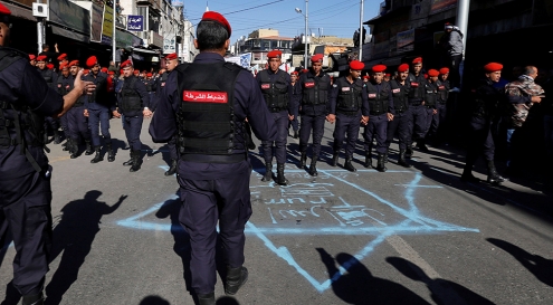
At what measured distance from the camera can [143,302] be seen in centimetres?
318

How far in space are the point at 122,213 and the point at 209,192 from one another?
8.96ft

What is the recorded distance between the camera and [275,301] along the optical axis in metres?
3.22

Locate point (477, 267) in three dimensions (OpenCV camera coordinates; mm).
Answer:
(1742, 997, 3866)

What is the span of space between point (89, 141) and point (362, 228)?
7021 mm

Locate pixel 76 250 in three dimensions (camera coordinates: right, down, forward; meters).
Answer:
(-1.81, 0.89, 4.10)

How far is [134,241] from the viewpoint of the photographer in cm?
438

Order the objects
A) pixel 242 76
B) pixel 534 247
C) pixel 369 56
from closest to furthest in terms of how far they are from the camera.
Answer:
pixel 242 76 → pixel 534 247 → pixel 369 56

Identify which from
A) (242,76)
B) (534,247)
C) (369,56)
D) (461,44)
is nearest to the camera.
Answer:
(242,76)

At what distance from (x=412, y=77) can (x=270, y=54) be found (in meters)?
4.64

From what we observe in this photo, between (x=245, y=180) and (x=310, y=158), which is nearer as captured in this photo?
(x=245, y=180)

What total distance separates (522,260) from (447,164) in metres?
5.28

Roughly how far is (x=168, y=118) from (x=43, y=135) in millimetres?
776

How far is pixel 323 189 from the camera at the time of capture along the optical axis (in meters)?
6.67

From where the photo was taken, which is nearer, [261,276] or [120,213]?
[261,276]

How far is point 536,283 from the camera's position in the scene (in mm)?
3580

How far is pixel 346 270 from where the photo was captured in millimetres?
3755

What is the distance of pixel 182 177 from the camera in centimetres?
295

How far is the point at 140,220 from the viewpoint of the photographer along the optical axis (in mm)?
5051

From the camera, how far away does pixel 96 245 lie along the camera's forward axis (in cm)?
426

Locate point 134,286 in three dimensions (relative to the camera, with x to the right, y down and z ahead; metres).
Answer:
(-1.07, 1.01, 3.41)

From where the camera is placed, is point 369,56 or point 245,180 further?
point 369,56

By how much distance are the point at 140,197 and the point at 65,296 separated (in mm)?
2904
